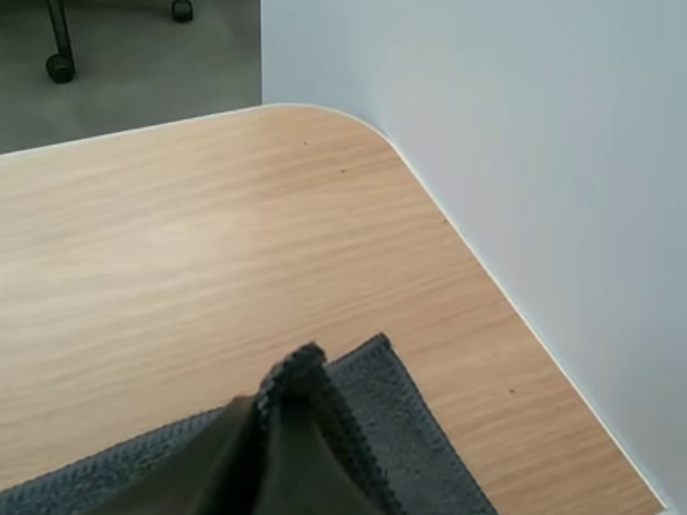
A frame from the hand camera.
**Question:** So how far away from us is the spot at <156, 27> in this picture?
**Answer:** 61 inches, roughly.

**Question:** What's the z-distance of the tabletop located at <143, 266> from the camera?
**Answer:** 8 inches, roughly.

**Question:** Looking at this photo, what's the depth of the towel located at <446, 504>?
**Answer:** Its depth is about 7 inches.

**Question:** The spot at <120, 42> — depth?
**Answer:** Maybe 59 inches.

